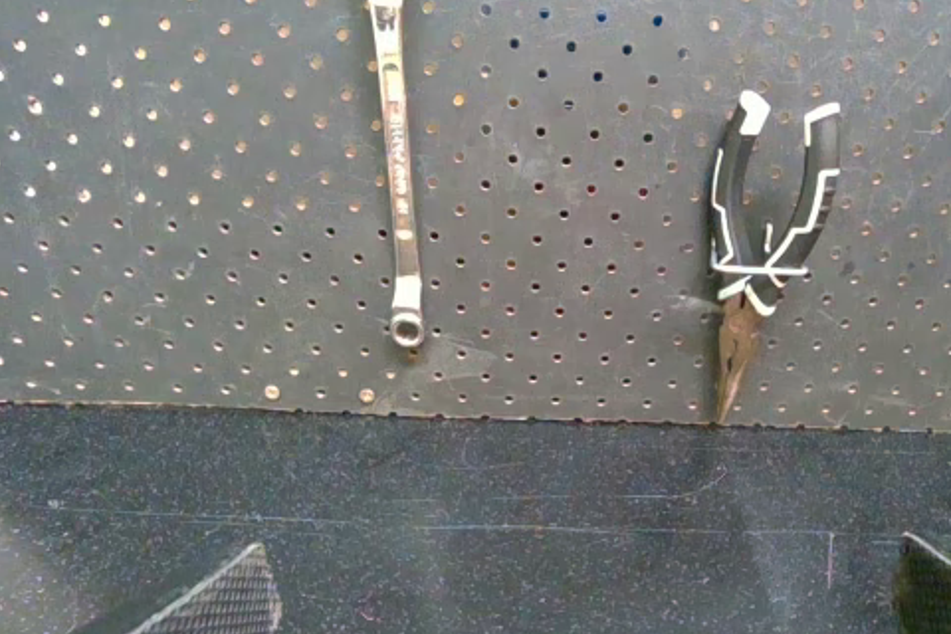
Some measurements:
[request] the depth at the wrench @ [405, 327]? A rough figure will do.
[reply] Roughly 33 centimetres.
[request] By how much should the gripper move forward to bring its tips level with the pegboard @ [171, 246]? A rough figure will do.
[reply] Approx. 23 centimetres.
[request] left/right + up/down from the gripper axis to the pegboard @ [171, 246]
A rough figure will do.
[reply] The gripper should go 22 centimetres left and 3 centimetres down.
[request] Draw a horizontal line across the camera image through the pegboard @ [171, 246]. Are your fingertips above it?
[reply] No.
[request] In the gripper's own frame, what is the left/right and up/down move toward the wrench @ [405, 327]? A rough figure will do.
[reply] The in-plane displacement from the gripper axis to the wrench @ [405, 327] amounts to 10 centimetres left and 7 centimetres down.
